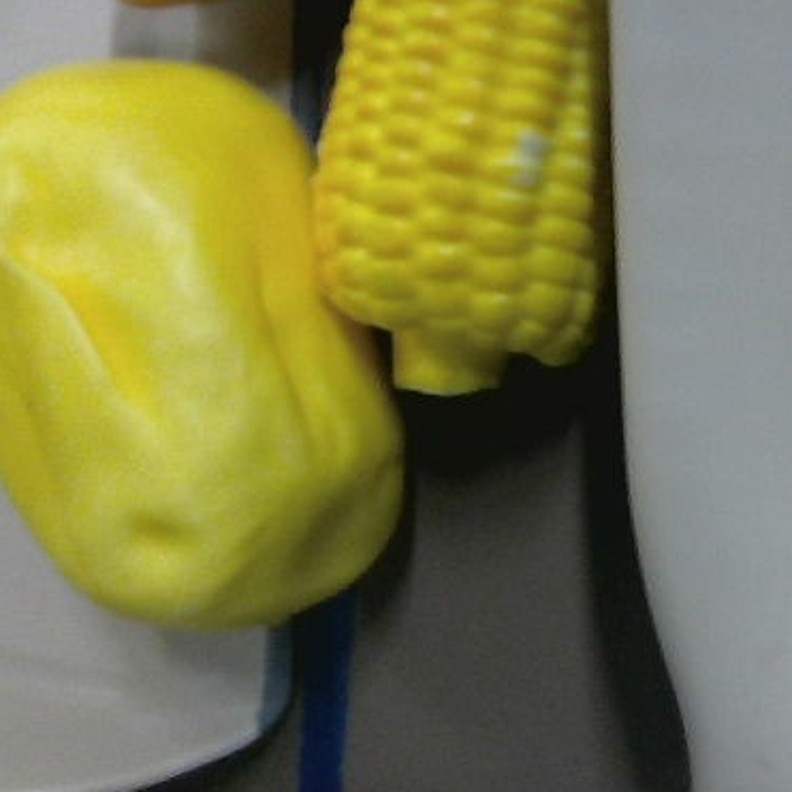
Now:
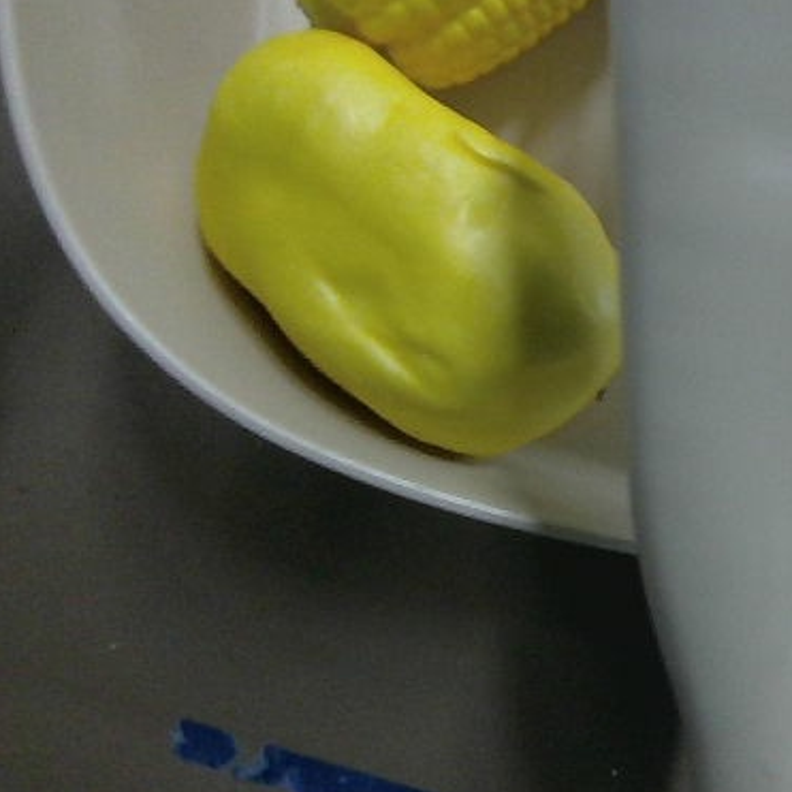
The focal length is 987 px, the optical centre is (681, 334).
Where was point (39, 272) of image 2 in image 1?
out of view
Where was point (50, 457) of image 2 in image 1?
out of view
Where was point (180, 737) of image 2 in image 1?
out of view
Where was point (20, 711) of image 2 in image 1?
out of view
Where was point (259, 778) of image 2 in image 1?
out of view
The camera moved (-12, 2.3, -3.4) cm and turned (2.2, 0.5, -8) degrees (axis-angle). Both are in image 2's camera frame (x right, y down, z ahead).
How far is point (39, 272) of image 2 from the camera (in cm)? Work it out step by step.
Same point in image 1: out of view, so can't triangulate
Estimated depth ≈ 26.9 cm
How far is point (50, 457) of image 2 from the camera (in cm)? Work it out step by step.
Same point in image 1: out of view, so can't triangulate
Estimated depth ≈ 26.5 cm
